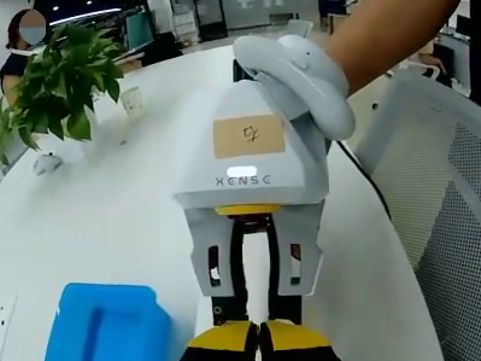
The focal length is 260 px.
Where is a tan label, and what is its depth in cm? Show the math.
Location: (242, 135)
Endpoints: (214, 139), (282, 132)
Size in the image = sqrt((282 - 214)^2 + (139 - 132)^2) = 68 px
Actual size: about 2.5 cm
Distance from the camera = focal length * actual size / size in the image = 260 * 2.5 / 68 = 9.6 cm
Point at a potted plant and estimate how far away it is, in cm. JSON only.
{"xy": [76, 69], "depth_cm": 37.8}
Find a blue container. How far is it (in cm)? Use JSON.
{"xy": [109, 343], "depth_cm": 21.2}
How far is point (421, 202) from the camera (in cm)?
28.5
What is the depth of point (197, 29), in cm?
525.5
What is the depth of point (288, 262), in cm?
15.6
